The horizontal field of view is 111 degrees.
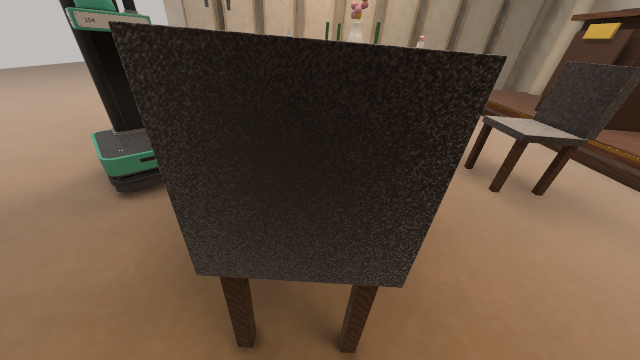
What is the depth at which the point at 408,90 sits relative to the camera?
0.26m

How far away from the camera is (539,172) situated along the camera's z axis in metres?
2.06

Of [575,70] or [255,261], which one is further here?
[575,70]

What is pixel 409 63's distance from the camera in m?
0.24

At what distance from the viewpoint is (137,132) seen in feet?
4.97

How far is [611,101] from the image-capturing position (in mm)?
1333

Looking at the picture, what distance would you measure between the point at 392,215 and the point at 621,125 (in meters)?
4.23

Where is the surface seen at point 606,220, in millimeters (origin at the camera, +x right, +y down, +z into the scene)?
(1915, 271, 1501)

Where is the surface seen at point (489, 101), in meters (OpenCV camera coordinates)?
(2.717, -1.258, 3.598)

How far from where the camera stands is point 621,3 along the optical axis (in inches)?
155.45

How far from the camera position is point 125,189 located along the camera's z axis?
1.31 meters

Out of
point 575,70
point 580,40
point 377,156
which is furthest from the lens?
point 580,40

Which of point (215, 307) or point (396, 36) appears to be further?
point (396, 36)

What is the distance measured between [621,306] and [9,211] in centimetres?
295.5

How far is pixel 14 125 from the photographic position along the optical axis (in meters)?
2.06

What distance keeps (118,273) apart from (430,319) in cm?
126.8

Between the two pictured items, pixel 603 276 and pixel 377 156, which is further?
pixel 603 276

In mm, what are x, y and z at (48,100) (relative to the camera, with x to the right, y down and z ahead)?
(-3306, -968, 2734)

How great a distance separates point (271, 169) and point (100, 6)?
141.7 cm

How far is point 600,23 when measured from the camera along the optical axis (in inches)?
103.62

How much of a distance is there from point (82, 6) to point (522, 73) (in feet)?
26.75

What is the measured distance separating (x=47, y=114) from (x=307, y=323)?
3414mm

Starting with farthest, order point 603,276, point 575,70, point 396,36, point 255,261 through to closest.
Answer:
point 396,36, point 575,70, point 603,276, point 255,261
